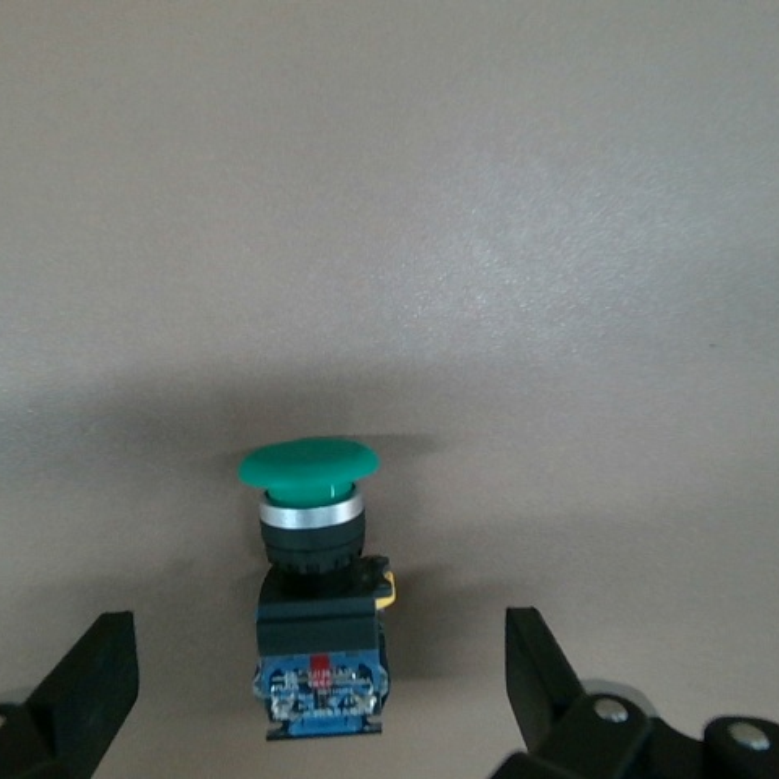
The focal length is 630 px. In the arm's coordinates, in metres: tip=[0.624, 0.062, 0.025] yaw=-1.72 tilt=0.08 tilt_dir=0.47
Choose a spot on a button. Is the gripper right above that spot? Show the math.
Button: pixel (314, 594)
Going straight down, the gripper lands at: (321, 620)
Gap right in the picture ≈ -0.003 m
Gap up in the picture ≈ 0.005 m
Picture right, in the arm's axes = (cos(yaw), sin(yaw)) = (cos(-1.72), sin(-1.72)) = (-0.149, -0.989)
Picture up, in the arm's axes = (-sin(yaw), cos(yaw)) = (0.989, -0.149)
Move = gap right · picture right + gap up · picture up = -0.003 · (-0.149, -0.989) + 0.005 · (0.989, -0.149) = (0.005, 0.002) m
Target = tip + move = (0.624, 0.062) + (0.005, 0.002) = (0.629, 0.064) m
Distance to move = √(0.005² + 0.002²) = 0.005 m
Lined up (within 0.02 m)? 0.005 < 0.02, so yes
